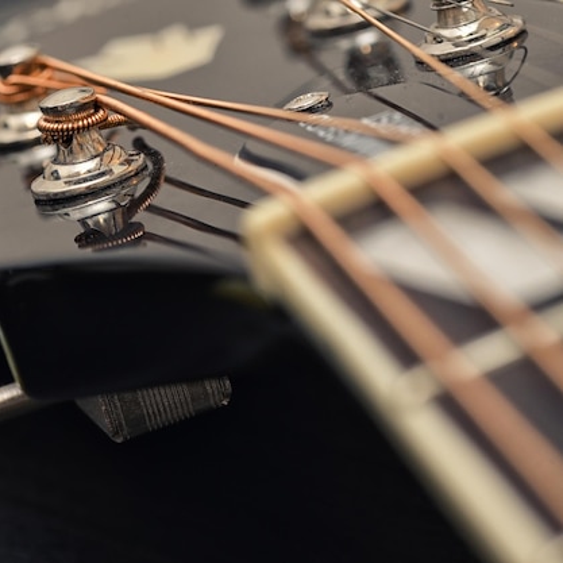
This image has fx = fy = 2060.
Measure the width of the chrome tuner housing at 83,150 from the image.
1.2 centimetres

